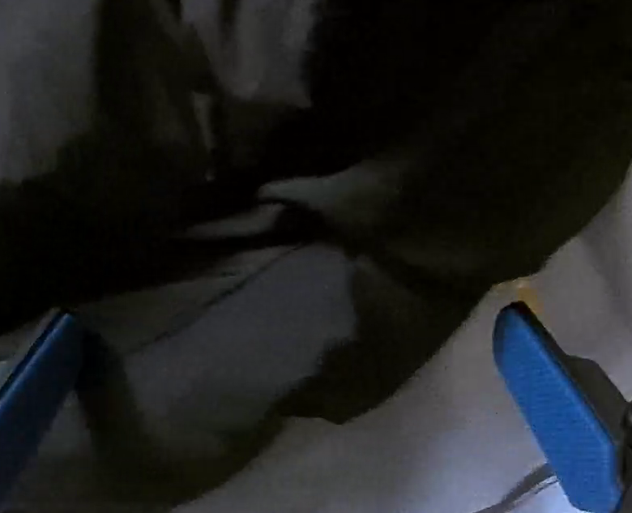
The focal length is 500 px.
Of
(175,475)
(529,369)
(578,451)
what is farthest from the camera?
(175,475)

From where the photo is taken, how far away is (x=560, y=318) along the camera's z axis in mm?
130

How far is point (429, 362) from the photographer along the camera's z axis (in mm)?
134

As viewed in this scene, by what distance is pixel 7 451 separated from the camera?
74mm

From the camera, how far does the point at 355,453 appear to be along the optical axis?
0.442ft

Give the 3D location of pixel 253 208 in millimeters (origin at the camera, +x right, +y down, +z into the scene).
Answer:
(-15, -12, 120)

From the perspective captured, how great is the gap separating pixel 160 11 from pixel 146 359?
0.290ft

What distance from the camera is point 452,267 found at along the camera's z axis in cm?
11.6

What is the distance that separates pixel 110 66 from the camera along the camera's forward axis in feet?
0.349

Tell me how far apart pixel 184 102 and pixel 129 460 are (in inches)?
3.64

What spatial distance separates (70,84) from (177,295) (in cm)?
5.8

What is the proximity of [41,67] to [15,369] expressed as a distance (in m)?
0.074

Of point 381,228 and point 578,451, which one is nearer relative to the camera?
point 578,451

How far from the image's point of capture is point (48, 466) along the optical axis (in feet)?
0.363

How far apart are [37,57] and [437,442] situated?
150 mm

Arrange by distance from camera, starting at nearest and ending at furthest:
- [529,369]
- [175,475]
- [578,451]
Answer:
[578,451]
[529,369]
[175,475]

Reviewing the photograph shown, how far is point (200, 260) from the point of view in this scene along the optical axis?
0.123 metres

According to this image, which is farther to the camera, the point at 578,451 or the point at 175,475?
the point at 175,475

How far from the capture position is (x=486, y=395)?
0.132m

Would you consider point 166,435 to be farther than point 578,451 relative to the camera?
Yes

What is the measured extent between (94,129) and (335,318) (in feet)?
0.237

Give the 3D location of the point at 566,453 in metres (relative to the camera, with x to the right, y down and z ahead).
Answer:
(0.047, 0.039, 0.080)

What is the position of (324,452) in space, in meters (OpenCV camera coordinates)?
(0.003, 0.057, 0.135)
